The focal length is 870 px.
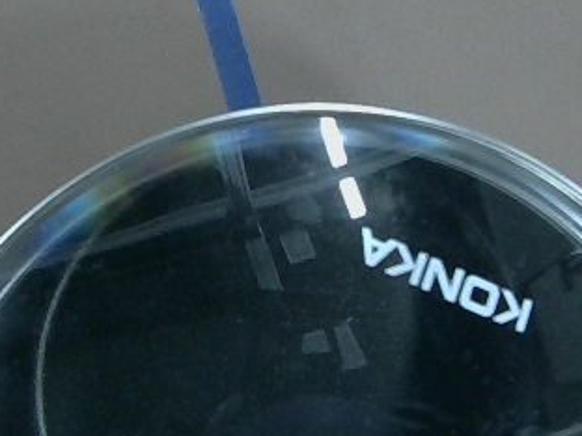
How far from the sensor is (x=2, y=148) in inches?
10.14

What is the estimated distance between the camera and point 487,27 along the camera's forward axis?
0.861 feet

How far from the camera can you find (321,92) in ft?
0.859

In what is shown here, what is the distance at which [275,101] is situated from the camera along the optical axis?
0.262m

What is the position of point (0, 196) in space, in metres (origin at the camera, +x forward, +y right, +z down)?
(0.260, -0.087, -0.007)

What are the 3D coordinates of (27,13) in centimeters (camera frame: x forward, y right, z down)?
(25.2, -7.8, -6.0)

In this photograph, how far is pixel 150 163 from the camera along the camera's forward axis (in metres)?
0.215

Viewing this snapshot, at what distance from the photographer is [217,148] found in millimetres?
216

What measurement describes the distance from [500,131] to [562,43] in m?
0.033

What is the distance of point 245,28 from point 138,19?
3.2 centimetres

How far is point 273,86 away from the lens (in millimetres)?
260

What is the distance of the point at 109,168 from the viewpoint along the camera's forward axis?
0.697 ft

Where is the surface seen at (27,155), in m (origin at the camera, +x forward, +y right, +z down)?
(0.258, -0.079, -0.019)

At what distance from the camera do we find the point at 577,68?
266 millimetres
